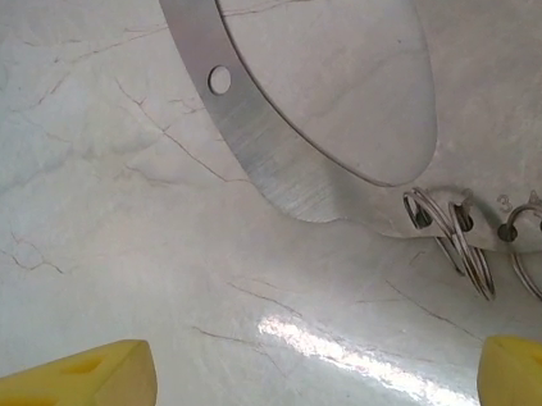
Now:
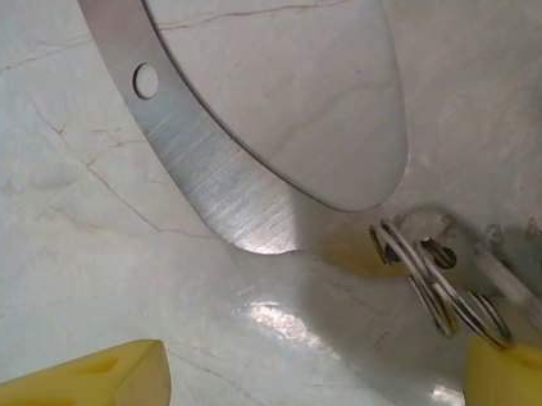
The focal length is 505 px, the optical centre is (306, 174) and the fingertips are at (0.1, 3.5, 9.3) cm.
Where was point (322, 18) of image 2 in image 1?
[370, 1]
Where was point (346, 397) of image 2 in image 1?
[385, 309]
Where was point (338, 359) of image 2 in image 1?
[379, 277]
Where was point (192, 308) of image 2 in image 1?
[252, 245]
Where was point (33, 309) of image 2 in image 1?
[107, 258]
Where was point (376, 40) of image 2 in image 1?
[413, 16]
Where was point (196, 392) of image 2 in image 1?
[254, 318]
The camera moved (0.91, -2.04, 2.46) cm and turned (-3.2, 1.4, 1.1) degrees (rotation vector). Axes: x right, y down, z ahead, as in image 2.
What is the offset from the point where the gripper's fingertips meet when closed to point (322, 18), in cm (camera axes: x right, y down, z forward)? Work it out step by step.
In image 1: (370, 1)
Lens distortion: small
Without the rotation = (370, 1) rotated by (3.2, -1.4, -1.1) degrees = (355, -32)
Disparity in y = -32 − 18 = -50 px
Pixels from centre = -32 − 174 = -206 px
Depth = (focal length × move down − pixels from centre × move ahead) / disparity = (505 × (-2.04) − (-206) × 2.46) / (-50) = (-1030.2 − (-506.76)) / (-50) = -523.44 / (-50) = 10.5 cm
Right of the camera = (x − centre x) × depth / focal length = (322 − 306) × 10.5 / 505 = 0.3 cm
Down from the camera = (y − centre y) × depth / focal length = (18 − 174) × 10.5 / 505 = -3.2 cm
Offset = (right, down, depth) − fingertips = (0.3, -3.2, 10.5) − (0.1, 3.5, 9.3) = (0.2, -6.7, 1.2) cm
Between the fingers? no
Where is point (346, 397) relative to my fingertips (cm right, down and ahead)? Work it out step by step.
In image 1: (385, 309)
Lens distortion: small
Without the rotation = (385, 309) rotated by (3.2, -1.4, -1.1) degrees = (374, 277)
Disparity in y = 277 − 397 = -120 px
Pixels from centre = 277 − 174 = 103 px
Depth = (focal length × move down − pixels from centre × move ahead) / disparity = (505 × (-2.04) − 103 × 2.46) / (-120) = (-1030.2 − 253.38) / (-120) = -1283.58 / (-120) = 10.7 cm
Right of the camera = (x − centre x) × depth / focal length = (346 − 306) × 10.7 / 505 = 0.8 cm
Down from the camera = (y − centre y) × depth / focal length = (397 − 174) × 10.7 / 505 = 4.7 cm
Offset = (right, down, depth) − fingertips = (0.8, 4.7, 10.7) − (0.1, 3.5, 9.3) = (0.7, 1.2, 1.4) cm
Between the fingers? maybe
